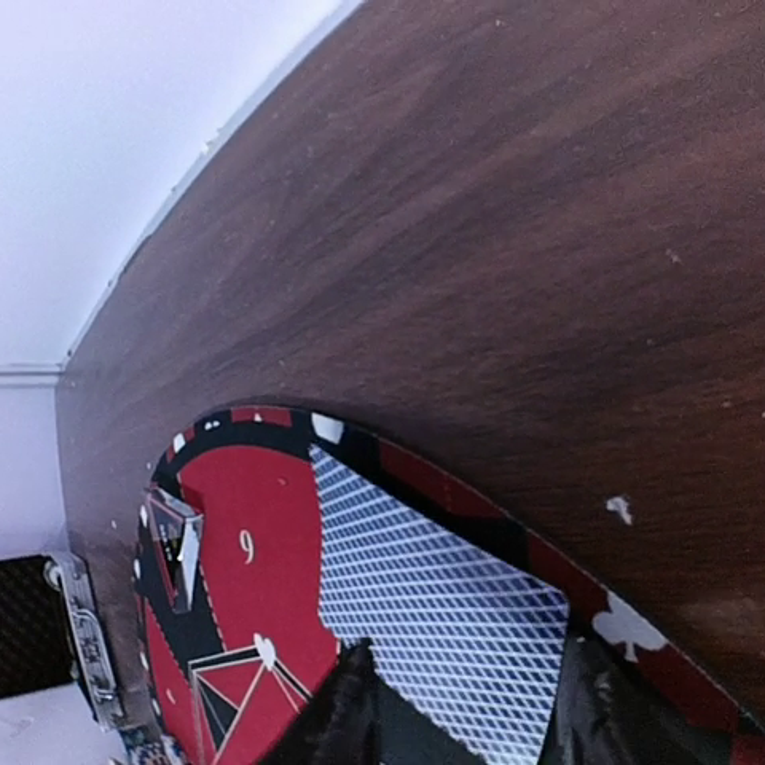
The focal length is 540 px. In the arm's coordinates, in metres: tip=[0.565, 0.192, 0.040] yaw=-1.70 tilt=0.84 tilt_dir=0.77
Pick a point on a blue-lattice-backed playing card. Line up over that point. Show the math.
Blue-lattice-backed playing card: at (464, 630)
Going straight down, the gripper lands at: (523, 641)
Offset right in the picture ≈ -0.016 m
Offset up in the picture ≈ -0.002 m
Picture right, in the arm's axes = (cos(yaw), sin(yaw)) = (cos(-1.70), sin(-1.70)) = (-0.129, -0.992)
Picture up, in the arm's axes = (-sin(yaw), cos(yaw)) = (0.992, -0.129)
Move = offset right × picture right + offset up × picture up = -0.016 × (-0.129, -0.992) + (-0.002) × (0.992, -0.129) = (0.000, 0.016) m
Goal = tip + move = (0.565, 0.192) + (0.000, 0.016) = (0.565, 0.208) m
Distance to move = √(0.000² + 0.016²) = 0.016 m
Lined up before the move (within 0.02 m)? 0.016 < 0.02, so yes
